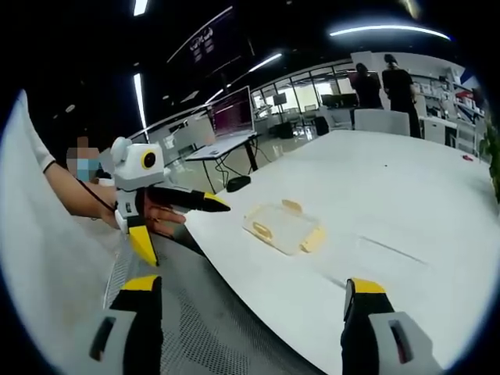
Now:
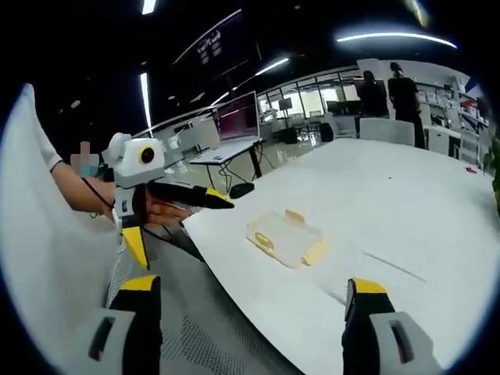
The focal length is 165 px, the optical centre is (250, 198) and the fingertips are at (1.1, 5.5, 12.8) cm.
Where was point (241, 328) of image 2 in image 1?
[243, 321]
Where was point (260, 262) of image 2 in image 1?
[258, 251]
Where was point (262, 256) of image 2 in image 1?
[261, 245]
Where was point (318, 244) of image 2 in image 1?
[316, 231]
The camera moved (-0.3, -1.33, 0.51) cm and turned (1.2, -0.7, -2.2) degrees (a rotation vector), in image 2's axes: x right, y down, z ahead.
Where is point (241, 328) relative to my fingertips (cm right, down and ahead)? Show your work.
In image 1: (243, 321)
Lens distortion: too large to triangulate
Depth by eye ≈ 20.3 cm
Right of the camera ≈ -1.4 cm
Down from the camera ≈ 20.8 cm
Offset = (right, down, depth) − fingertips = (-1.4, 20.8, 20.3) − (1.1, 5.5, 12.8) = (-2.5, 15.3, 7.5) cm
Would closing now pinch that exact spot? no
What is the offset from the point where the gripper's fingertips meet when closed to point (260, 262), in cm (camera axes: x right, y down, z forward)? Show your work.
In image 1: (258, 251)
Lens distortion: small
With the camera's turn undone = (258, 251) rotated by (-1.2, 0.7, 2.2) degrees = (258, 255)
Disparity in y = 255 − 262 = -7 px, too small to triangulate
Depth by eye ≈ 31.2 cm
Right of the camera ≈ 2.0 cm
Down from the camera ≈ 12.9 cm
Offset = (right, down, depth) − fingertips = (2.0, 12.9, 31.2) − (1.1, 5.5, 12.8) = (0.9, 7.4, 18.4) cm
Would closing now pinch that exact spot? no
